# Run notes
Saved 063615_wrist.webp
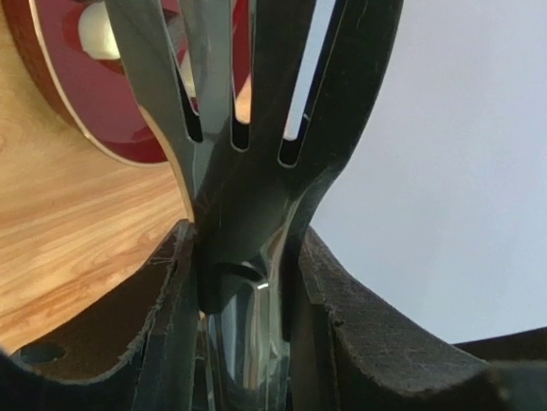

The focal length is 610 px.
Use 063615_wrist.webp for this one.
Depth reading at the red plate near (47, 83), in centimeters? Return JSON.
{"estimate_cm": 29.0}
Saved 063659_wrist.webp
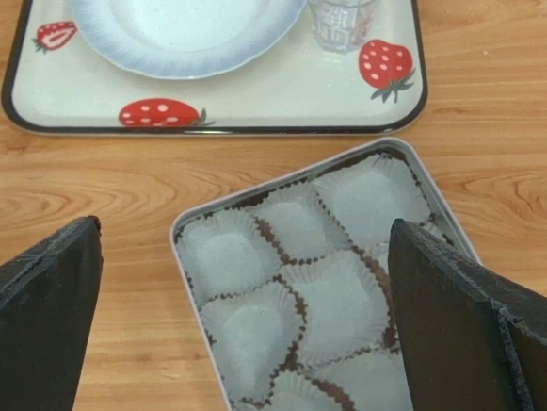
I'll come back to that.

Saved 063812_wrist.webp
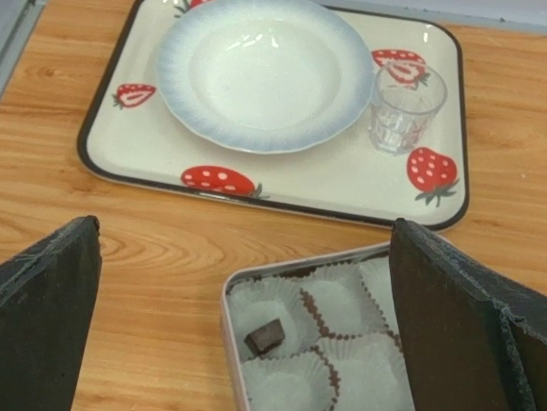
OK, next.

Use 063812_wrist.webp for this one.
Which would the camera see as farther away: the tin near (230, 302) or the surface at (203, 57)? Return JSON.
{"estimate": "surface at (203, 57)"}
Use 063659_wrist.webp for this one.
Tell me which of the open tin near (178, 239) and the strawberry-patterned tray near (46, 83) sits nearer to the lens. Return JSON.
{"estimate": "open tin"}
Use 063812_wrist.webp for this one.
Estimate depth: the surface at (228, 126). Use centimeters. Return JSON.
{"estimate_cm": 55.8}
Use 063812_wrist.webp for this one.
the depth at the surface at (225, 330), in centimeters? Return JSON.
{"estimate_cm": 45.2}
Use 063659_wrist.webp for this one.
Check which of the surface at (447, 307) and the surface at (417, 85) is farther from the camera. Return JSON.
{"estimate": "surface at (417, 85)"}
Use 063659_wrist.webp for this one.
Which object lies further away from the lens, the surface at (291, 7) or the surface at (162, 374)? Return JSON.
{"estimate": "surface at (291, 7)"}
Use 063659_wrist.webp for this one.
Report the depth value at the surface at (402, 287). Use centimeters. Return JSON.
{"estimate_cm": 13.8}
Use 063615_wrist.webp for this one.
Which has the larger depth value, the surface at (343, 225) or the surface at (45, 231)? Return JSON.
{"estimate": "surface at (343, 225)"}
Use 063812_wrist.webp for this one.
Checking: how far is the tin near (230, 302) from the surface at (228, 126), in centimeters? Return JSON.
{"estimate_cm": 17.0}
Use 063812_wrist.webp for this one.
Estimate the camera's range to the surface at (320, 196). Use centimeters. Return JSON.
{"estimate_cm": 55.2}
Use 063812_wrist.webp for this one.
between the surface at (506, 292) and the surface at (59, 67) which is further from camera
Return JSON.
{"estimate": "surface at (59, 67)"}
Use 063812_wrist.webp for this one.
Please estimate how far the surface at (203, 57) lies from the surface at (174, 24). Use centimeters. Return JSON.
{"estimate_cm": 4.6}
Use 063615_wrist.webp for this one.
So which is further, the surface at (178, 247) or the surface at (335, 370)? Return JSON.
{"estimate": "surface at (178, 247)"}
